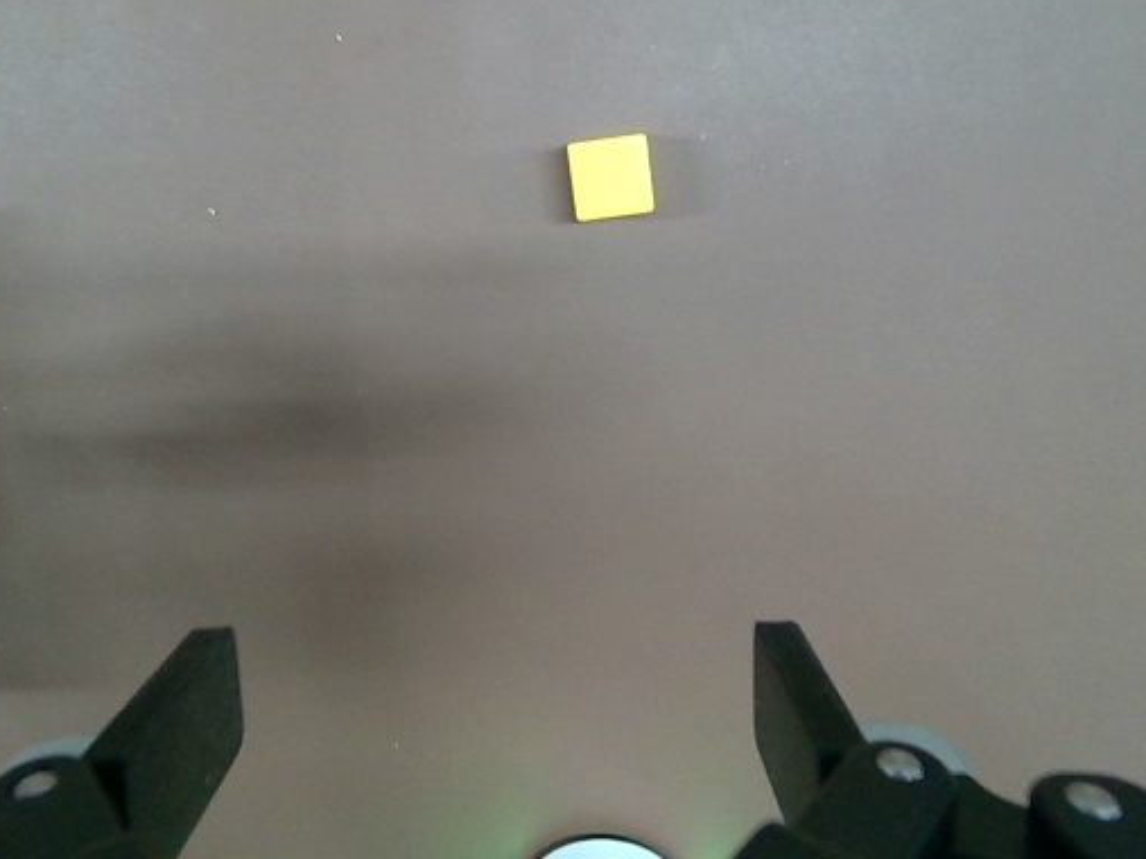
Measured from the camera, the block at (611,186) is 56 cm away.
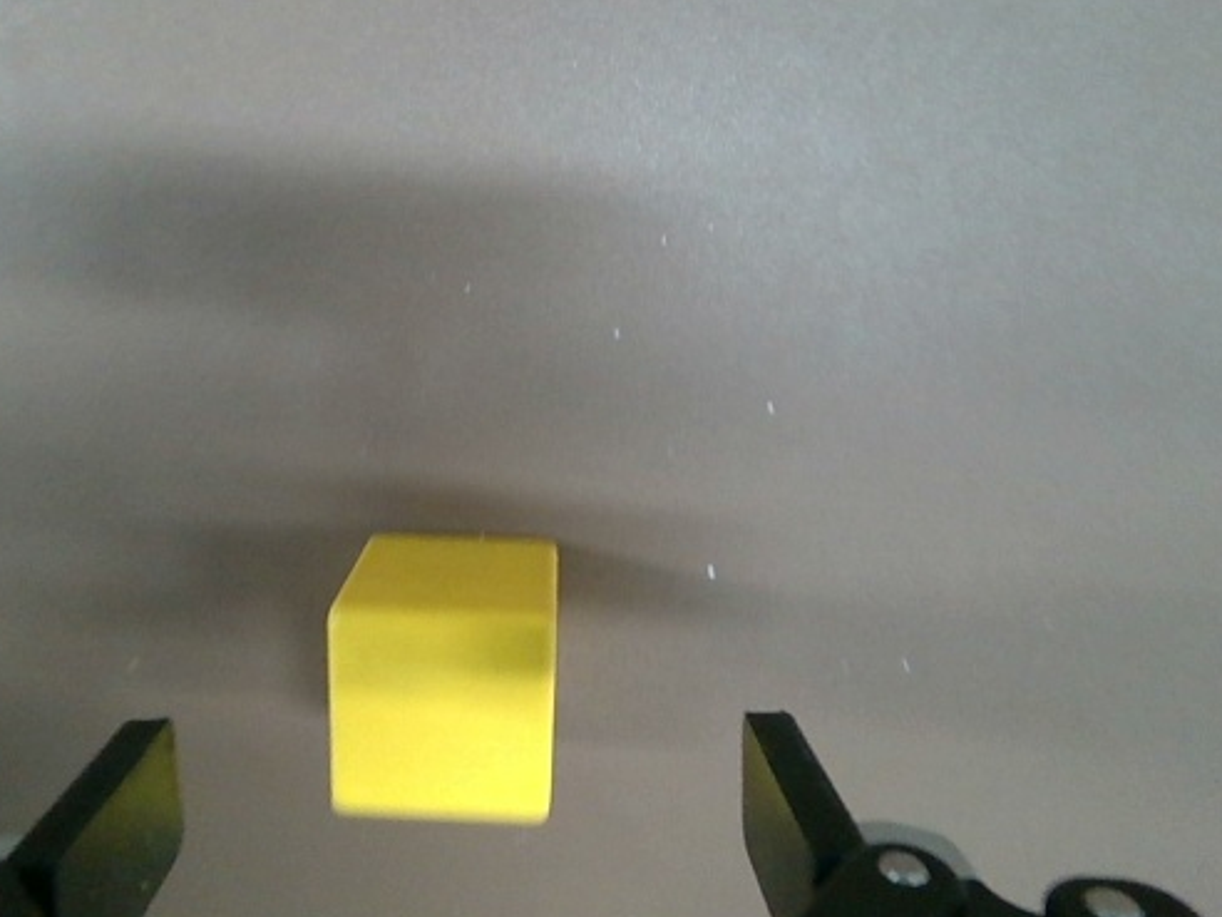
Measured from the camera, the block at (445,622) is 21 cm away.
